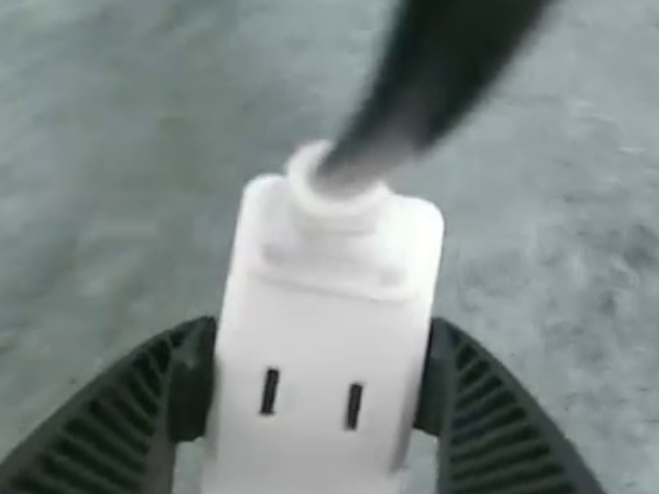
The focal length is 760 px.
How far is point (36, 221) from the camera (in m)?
0.167
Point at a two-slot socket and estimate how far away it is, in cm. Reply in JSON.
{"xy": [320, 376], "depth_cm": 12.0}
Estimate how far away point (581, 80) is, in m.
0.212
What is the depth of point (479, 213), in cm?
19.4
